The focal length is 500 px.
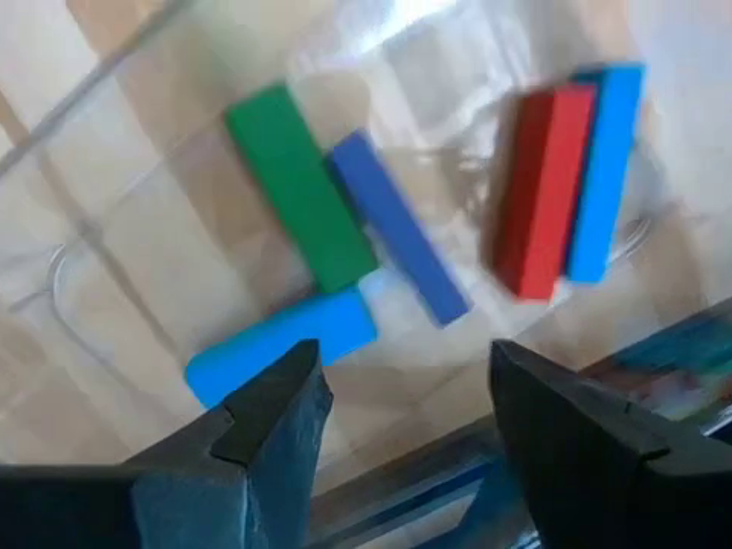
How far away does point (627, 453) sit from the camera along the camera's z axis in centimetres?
6.0

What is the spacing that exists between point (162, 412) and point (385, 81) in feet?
0.539

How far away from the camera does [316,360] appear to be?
94mm

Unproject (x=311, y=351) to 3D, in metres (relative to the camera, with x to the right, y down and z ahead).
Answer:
(-0.011, 0.015, 0.098)

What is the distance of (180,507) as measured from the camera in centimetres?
4.3

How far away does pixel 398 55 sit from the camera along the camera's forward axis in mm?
176

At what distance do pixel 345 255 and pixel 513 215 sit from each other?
65 mm

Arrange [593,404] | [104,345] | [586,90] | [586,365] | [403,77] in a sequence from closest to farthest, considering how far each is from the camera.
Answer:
[593,404] < [586,90] < [403,77] < [104,345] < [586,365]

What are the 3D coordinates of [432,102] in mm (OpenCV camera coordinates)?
(24, -63, 182)

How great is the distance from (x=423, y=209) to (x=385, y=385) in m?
0.079

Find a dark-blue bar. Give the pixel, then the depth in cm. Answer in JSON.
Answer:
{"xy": [398, 229], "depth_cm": 16.8}

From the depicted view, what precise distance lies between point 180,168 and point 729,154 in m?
0.217

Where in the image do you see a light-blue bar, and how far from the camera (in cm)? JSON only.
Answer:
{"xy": [604, 148], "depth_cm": 16.4}

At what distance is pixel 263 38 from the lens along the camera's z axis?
0.560ft

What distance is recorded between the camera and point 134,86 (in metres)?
0.172

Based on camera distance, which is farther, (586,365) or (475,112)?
(586,365)

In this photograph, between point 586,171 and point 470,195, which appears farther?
point 470,195

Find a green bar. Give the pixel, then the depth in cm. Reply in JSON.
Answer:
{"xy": [301, 186], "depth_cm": 16.8}

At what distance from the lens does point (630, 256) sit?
209 millimetres

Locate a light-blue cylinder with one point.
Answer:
(278, 343)

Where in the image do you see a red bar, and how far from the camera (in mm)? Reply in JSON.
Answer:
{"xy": [543, 186], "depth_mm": 167}

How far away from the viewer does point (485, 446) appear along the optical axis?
0.219 meters
